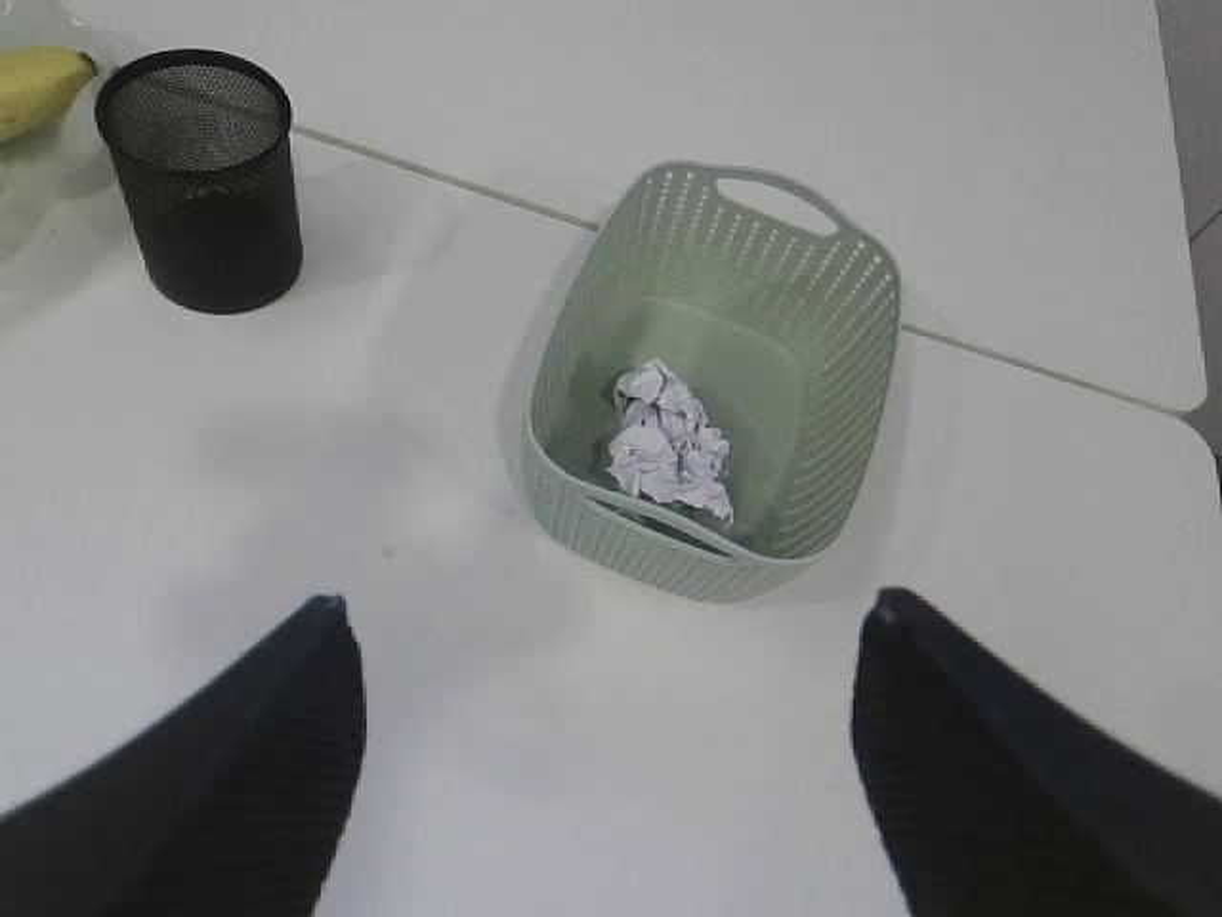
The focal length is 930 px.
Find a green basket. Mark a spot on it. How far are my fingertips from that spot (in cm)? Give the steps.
Where the fingertips would meet: at (605, 618), depth ≈ 12.1 cm
Green basket: at (774, 316), depth ≈ 54.6 cm
Forward = object depth - fingertip depth = 54.6 - 12.1 = 42.5 cm
Right of the fingertips ≈ 9.4 cm
Down from the fingertips ≈ -8.7 cm
Straight-line distance = √(forward² + right² + down²) = √(42.5² + 9.4² + (-8.7)²) = 44.4 cm
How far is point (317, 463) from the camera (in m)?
0.46
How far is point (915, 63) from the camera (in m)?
0.72
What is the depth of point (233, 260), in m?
0.47
